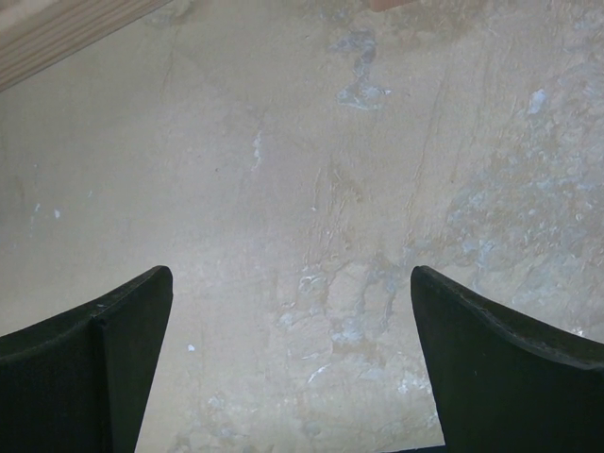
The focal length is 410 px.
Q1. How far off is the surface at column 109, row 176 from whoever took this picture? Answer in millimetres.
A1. Estimated at 335 mm.

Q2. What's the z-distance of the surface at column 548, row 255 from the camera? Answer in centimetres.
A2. Looks like 26.0 cm.

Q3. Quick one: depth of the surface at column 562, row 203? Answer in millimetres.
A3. Maybe 259 mm.

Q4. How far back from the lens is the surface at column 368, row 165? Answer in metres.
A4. About 0.287 m.

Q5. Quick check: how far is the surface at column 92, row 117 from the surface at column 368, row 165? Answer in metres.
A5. Best guess: 0.232 m.

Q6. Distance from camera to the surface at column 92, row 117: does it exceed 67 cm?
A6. No.

